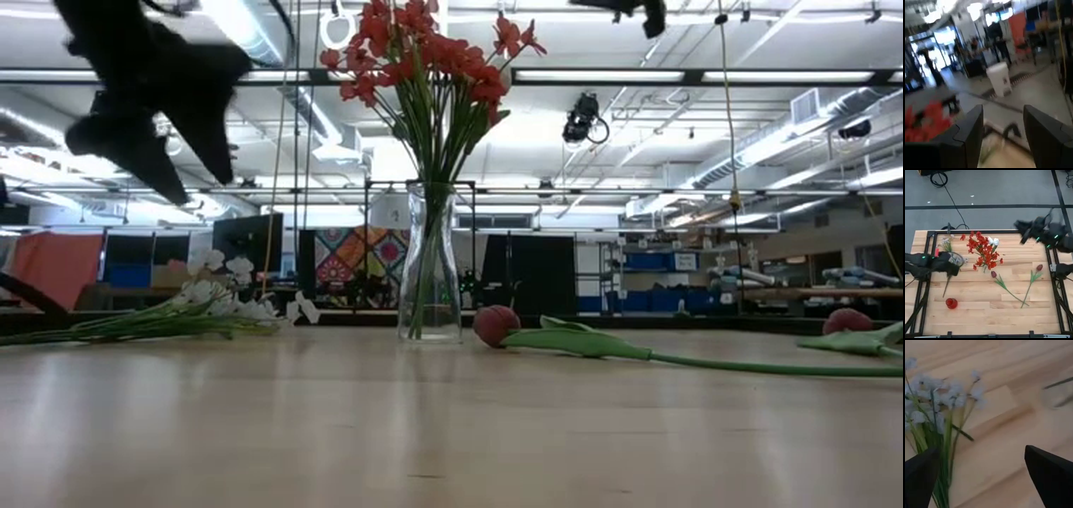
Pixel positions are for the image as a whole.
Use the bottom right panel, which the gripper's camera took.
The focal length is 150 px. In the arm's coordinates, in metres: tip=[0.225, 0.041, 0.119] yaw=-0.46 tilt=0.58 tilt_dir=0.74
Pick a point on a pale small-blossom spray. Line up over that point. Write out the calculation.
Pale small-blossom spray: pixel (920, 400)
Where the gripper would land: (957, 453)
Gap right in the image ≈ -0.058 m
Gap up in the image ≈ 0.081 m
Image right, in the arm's axes = (cos(yaw), sin(yaw)) = (cos(-0.46), sin(-0.46)) = (0.896, -0.444)
Image up, in the arm's axes = (-sin(yaw), cos(yaw)) = (0.444, 0.896)
Move = gap right × image right + gap up × image up = -0.058 × (0.896, -0.444) + 0.081 × (0.444, 0.896) = (-0.016, 0.098) m
Goal = tip + move = (0.225, 0.041) + (-0.016, 0.098) = (0.209, 0.139) m
Length of the move = √((-0.016)² + 0.098²) = 0.099 m
Lined up before the move (within 0.02 m)? 0.099 ≥ 0.02, so no
